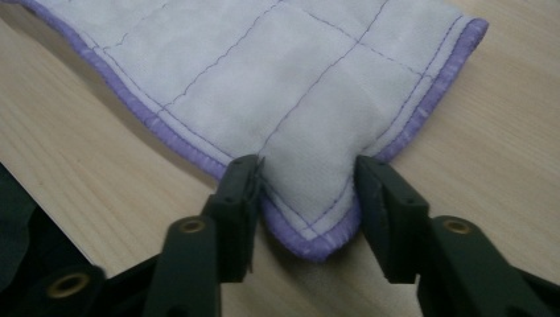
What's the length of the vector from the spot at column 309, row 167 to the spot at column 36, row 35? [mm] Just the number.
164

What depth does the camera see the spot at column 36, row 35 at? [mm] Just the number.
150

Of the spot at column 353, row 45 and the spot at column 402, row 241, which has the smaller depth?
spot at column 402, row 241

